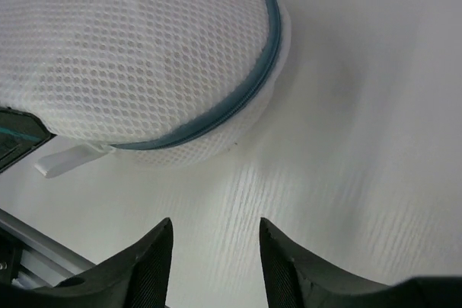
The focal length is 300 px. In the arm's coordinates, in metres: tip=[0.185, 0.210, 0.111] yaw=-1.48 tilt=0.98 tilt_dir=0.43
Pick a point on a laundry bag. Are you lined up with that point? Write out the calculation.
Laundry bag: at (157, 81)
Going straight down, the gripper lands at: (273, 212)
Error right in the picture ~ -0.019 m
Error up in the picture ~ 0.069 m
Picture right, in the arm's axes = (cos(yaw), sin(yaw)) = (cos(-1.48), sin(-1.48)) = (0.091, -0.996)
Picture up, in the arm's axes = (-sin(yaw), cos(yaw)) = (0.996, 0.091)
Move = error right * picture right + error up * picture up = -0.019 * (0.091, -0.996) + 0.069 * (0.996, 0.091) = (0.067, 0.025) m
Goal = tip + move = (0.185, 0.210) + (0.067, 0.025) = (0.252, 0.235) m
Length of the move = sqrt(0.067**2 + 0.025**2) = 0.072 m
Lined up (within 0.02 m)? 0.072 >= 0.02, so no
